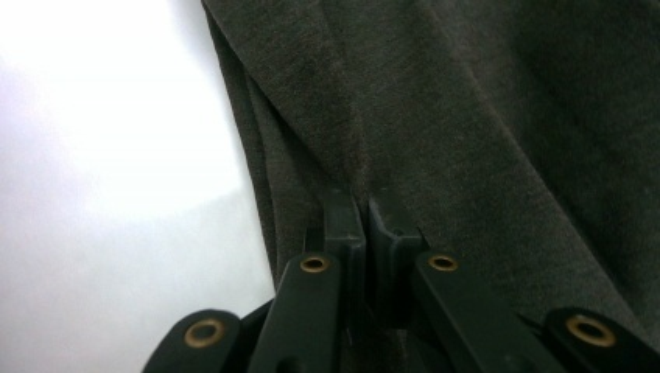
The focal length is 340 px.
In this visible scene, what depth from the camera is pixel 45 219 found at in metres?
0.128

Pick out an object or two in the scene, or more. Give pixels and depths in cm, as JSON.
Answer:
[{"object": "garment", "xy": [481, 117], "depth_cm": 15.1}]

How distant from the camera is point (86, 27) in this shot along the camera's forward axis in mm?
143

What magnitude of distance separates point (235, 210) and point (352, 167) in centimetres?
5.2

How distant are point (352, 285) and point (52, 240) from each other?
4.71 inches

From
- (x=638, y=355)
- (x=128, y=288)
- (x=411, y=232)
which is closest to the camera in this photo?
(x=638, y=355)

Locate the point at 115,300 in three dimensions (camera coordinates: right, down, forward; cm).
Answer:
(-8.1, 4.3, 12.7)

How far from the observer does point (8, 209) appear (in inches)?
4.97

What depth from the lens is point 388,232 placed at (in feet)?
0.264

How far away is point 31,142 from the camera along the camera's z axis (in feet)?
0.432

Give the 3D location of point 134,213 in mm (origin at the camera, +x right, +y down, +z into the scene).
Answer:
(-78, 11, 134)

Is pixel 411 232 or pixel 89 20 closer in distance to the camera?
pixel 411 232

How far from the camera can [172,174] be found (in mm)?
139

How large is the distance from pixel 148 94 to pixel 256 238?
7.9cm

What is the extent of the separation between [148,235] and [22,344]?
55 mm

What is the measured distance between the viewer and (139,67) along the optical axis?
14.4 centimetres

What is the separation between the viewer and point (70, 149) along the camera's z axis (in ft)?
0.439

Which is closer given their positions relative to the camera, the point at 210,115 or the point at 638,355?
the point at 638,355
